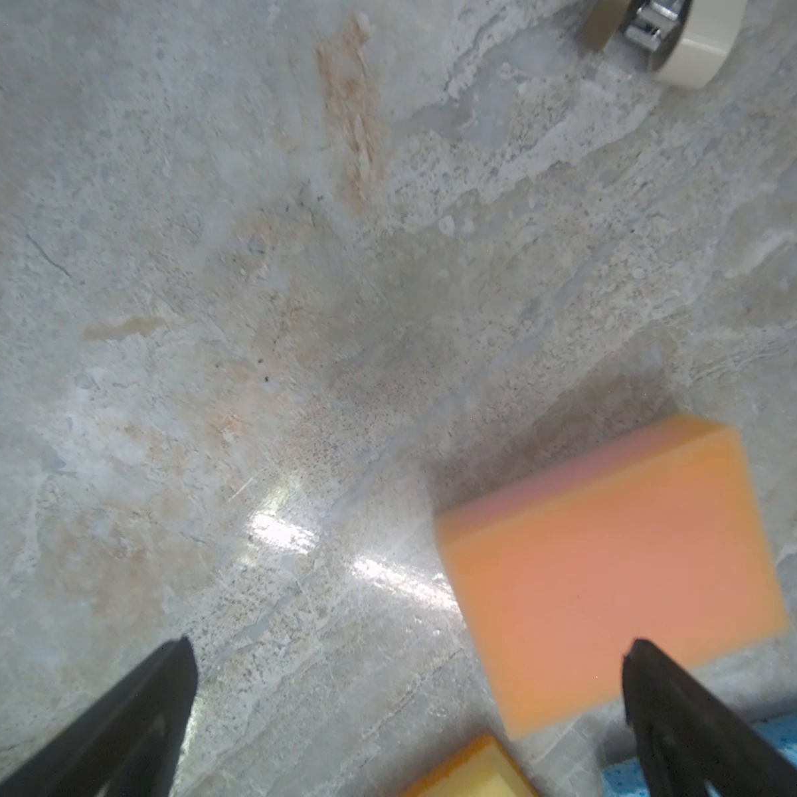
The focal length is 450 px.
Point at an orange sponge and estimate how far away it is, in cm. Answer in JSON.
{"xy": [614, 549], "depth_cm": 14.3}
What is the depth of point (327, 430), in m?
0.167
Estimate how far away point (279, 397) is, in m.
0.165
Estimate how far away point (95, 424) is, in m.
0.166
